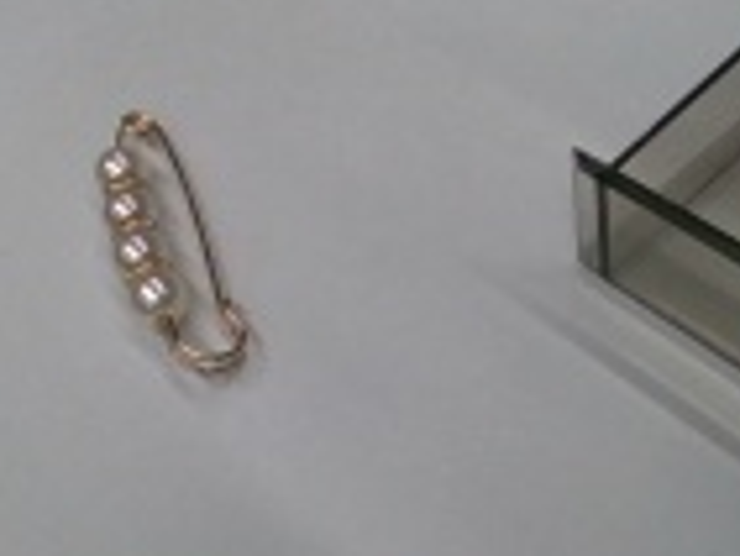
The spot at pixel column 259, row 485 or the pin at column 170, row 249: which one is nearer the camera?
The spot at pixel column 259, row 485.

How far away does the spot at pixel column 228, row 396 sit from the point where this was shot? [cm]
21.1 centimeters.

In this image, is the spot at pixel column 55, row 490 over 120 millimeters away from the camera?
Yes.

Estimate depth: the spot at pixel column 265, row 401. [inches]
8.2 inches.

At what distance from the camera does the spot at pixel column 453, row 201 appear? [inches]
9.1 inches.

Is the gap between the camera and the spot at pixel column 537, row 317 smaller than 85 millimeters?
No.

